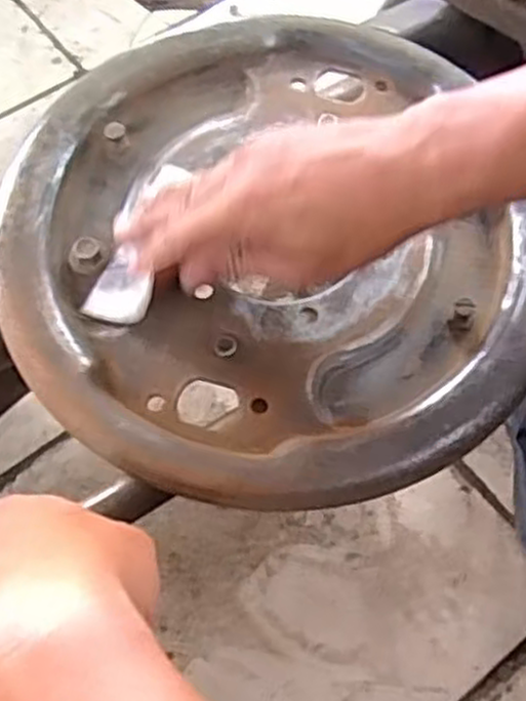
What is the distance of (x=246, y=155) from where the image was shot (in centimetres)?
36.1

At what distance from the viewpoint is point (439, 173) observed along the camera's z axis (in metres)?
0.33

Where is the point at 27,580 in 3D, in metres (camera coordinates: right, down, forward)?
(-0.063, 0.062, 0.216)

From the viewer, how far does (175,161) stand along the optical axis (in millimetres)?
450

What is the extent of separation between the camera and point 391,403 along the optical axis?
39.4cm

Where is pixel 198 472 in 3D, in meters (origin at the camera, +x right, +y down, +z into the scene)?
(-0.030, 0.056, 0.368)

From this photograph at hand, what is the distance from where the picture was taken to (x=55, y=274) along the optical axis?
41.8 centimetres

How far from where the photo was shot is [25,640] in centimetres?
19.9

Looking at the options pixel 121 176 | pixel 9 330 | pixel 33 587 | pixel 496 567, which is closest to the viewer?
pixel 33 587

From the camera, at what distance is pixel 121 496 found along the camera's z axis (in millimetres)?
375

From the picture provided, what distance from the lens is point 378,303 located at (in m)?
0.41

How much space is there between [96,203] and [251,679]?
16.47 inches

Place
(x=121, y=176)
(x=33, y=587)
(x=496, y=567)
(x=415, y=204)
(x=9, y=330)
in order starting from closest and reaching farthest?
(x=33, y=587), (x=415, y=204), (x=9, y=330), (x=121, y=176), (x=496, y=567)

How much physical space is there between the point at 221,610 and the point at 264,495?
355mm

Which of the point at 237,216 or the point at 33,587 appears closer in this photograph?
the point at 33,587

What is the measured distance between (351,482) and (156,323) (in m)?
0.13

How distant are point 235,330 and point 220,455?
6.8 cm

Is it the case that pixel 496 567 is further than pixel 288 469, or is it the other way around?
pixel 496 567

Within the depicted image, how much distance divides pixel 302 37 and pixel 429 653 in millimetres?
494

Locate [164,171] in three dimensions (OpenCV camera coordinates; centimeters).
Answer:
(-5.5, -10.0, 44.4)

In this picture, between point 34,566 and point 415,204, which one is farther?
point 415,204

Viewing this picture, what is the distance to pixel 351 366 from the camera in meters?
0.40

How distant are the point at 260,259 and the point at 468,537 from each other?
45.2cm
